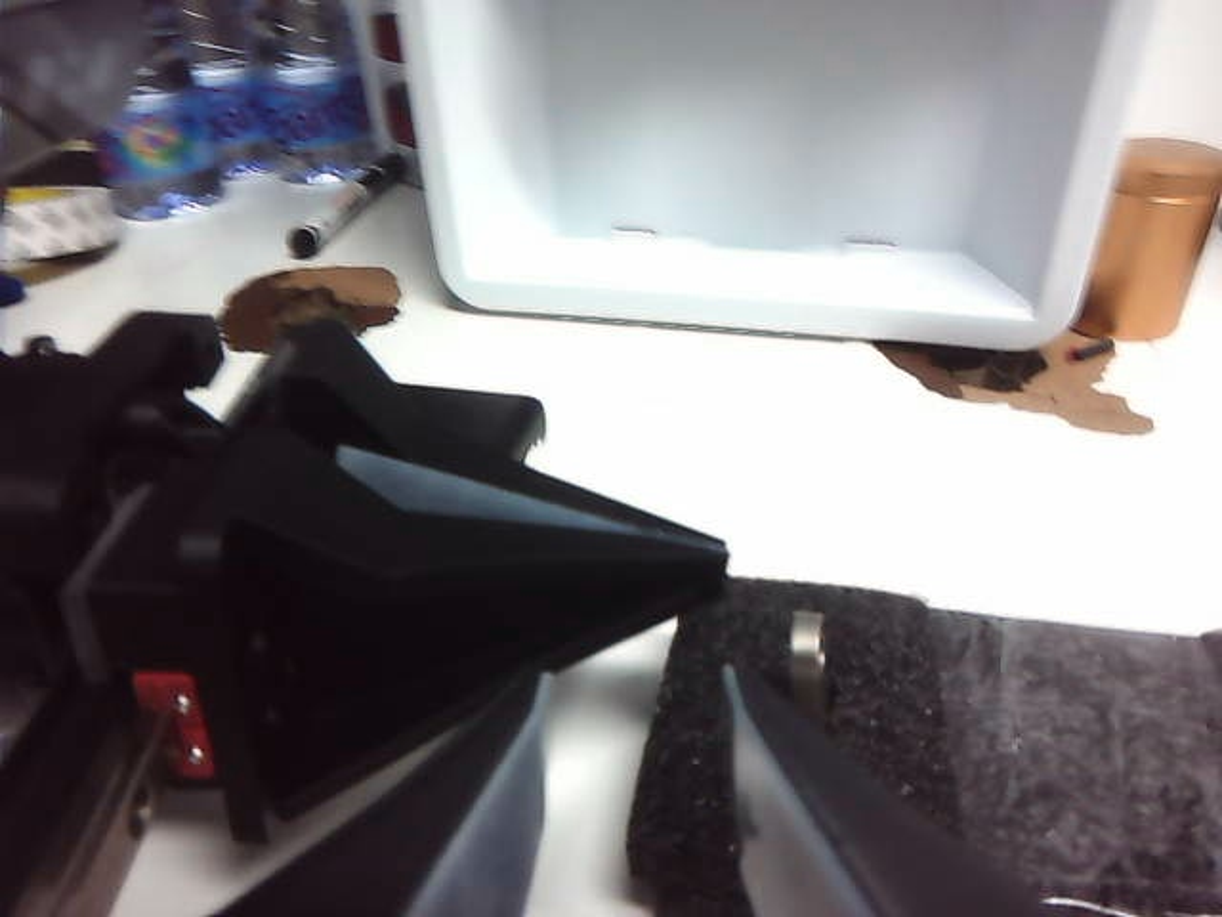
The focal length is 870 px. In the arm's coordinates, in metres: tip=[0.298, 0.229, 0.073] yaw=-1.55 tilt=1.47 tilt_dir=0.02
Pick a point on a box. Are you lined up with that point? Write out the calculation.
Box: pixel (875, 170)
Going straight down, the gripper lands: below the picture
Gap right in the picture ≈ 0.100 m
Gap up in the picture ≈ 0.282 m
Picture right, in the arm's axes = (cos(yaw), sin(yaw)) = (cos(-1.55), sin(-1.55)) = (0.021, -1.000)
Picture up, in the arm's axes = (-sin(yaw), cos(yaw)) = (1.000, 0.021)
Move = gap right × picture right + gap up × picture up = 0.100 × (0.021, -1.000) + 0.282 × (1.000, 0.021) = (0.284, -0.094) m
Goal = tip + move = (0.298, 0.229) + (0.284, -0.094) = (0.582, 0.135) m
Distance to move = √(0.284² + (-0.094)²) = 0.299 m
Lined up (within 0.02 m)? 0.299 ≥ 0.02, so no
